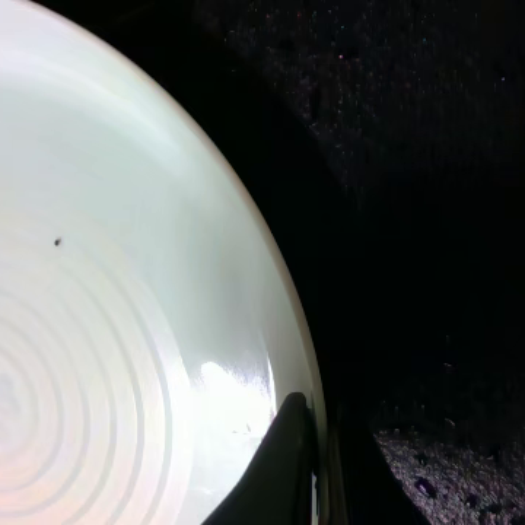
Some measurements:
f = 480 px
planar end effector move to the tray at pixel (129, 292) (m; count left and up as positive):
0.042, 0.019
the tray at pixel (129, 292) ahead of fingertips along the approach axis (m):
0.024
